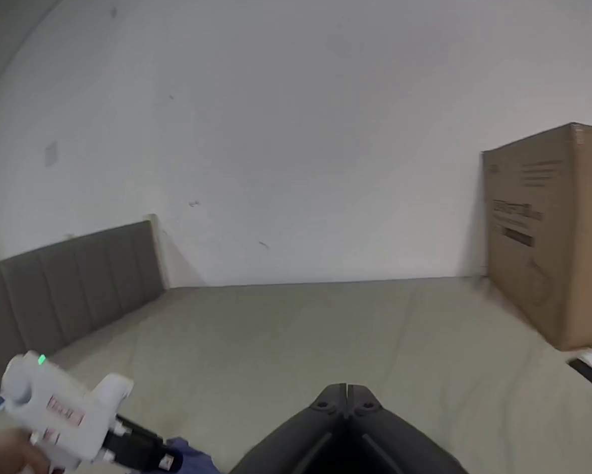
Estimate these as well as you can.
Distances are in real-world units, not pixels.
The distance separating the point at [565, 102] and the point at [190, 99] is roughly 168.8cm.
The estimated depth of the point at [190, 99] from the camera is 123.2cm.
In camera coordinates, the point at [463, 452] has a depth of 26.5cm.
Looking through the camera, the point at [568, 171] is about 39.0cm away.
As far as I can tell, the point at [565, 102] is 76.3cm from the camera.
